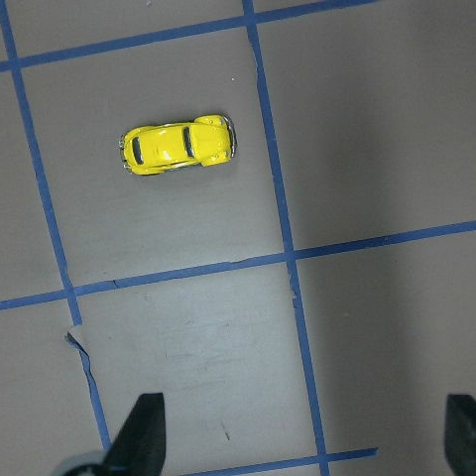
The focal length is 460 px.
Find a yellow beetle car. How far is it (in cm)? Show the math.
Position in the image: (152, 149)
Endpoints: (121, 155), (234, 136)
Span in pixels = √((234 - 121)² + (155 - 136)²) = 115 px
Actual span ≈ 11.3 cm
Depth = focal length · actual span / span in pixels = 460 · 11.3 / 115 = 45.2 cm
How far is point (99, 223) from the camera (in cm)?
48.6
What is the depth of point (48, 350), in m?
0.51
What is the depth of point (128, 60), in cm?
45.8
